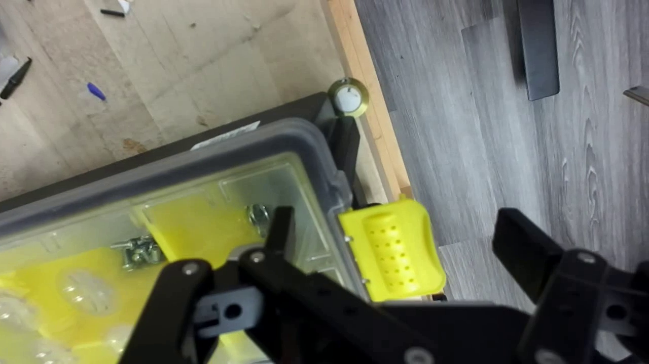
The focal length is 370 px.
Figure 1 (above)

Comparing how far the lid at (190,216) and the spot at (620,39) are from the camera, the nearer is the lid at (190,216).
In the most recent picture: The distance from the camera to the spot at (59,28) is 0.236 m.
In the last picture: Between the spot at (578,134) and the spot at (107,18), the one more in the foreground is the spot at (107,18).
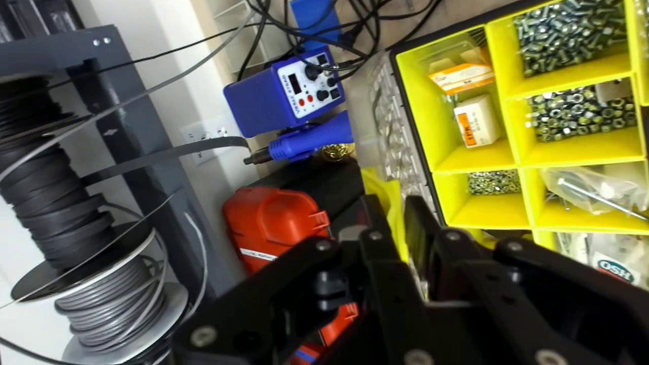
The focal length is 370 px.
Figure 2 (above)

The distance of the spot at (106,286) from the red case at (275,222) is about 0.244 m.
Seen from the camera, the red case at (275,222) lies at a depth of 0.593 m.
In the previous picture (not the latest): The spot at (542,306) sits 0.088 m from the camera.
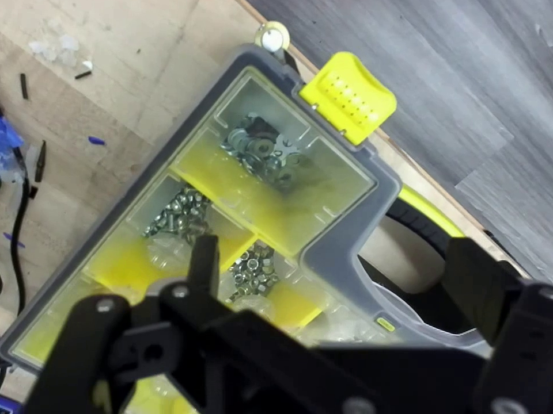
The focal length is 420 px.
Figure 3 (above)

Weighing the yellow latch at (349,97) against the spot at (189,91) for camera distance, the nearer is the yellow latch at (349,97).
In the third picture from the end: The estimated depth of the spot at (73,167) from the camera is 0.284 m.
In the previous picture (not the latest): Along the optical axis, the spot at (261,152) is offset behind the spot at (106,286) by 0.161 m.
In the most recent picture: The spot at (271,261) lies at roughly 0.304 m from the camera.
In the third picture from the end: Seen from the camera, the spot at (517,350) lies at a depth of 0.076 m.
